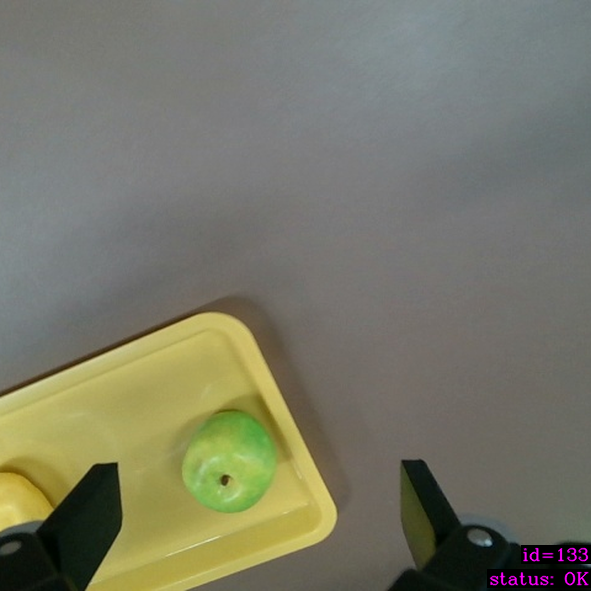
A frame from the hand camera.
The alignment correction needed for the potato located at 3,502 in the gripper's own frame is 243 millimeters to the left and 151 millimeters down.
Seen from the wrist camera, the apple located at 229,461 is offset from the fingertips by 38 millimeters to the left.
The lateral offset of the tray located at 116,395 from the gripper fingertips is 149 millimeters to the left.
